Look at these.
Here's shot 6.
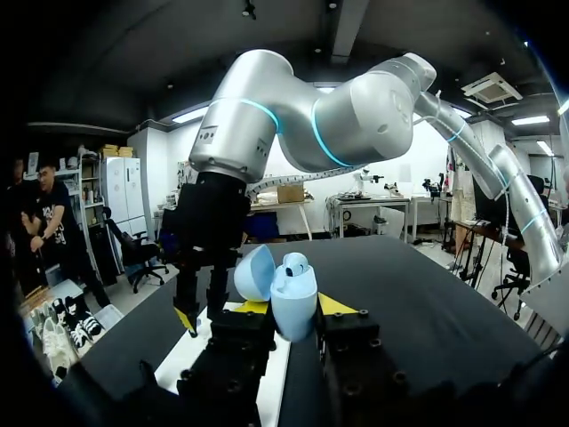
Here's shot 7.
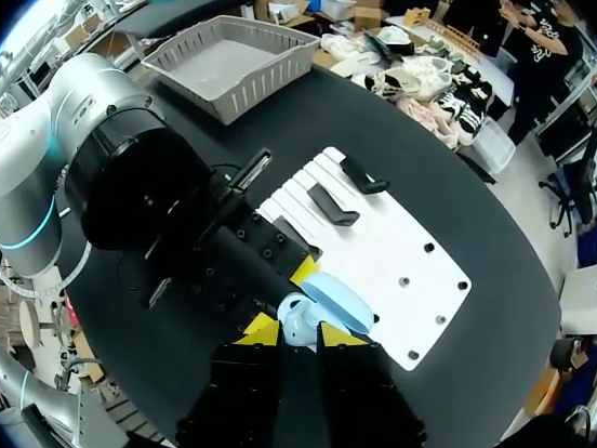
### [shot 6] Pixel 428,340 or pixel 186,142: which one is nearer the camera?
pixel 428,340

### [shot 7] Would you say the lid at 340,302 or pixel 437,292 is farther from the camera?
pixel 437,292

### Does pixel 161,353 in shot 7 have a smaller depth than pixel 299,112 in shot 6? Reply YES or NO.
NO

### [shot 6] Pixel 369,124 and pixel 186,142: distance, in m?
4.0

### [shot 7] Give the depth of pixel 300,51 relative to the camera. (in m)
0.3

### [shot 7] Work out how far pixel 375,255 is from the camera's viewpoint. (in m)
0.3

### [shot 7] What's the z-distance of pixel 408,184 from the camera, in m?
0.3

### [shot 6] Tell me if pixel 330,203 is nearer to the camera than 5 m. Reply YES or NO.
YES

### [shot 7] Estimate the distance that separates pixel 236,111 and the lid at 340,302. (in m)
0.3

